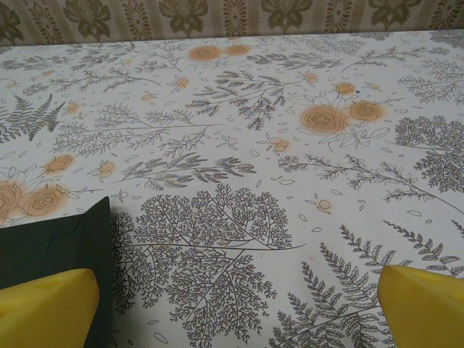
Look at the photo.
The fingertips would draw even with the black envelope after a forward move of 81 mm.
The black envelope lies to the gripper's left.
